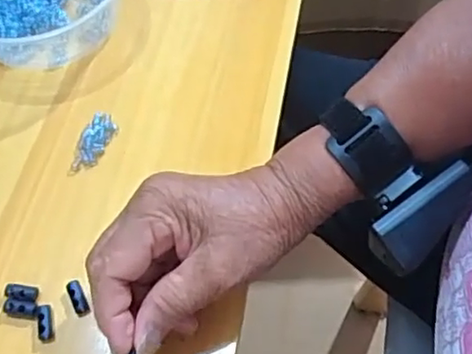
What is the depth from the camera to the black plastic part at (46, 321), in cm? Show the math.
Edge pixels: (43, 304), (46, 343)
True size across the view ~ 2.2 cm
Apparent size = sqrt((46 - 43)**2 + (343 - 304)**2) = 39 px
Focal length ~ 600 px
Distance from the camera = focal length * true size / apparent size = 600 * 2.2 / 39 = 33.8 cm
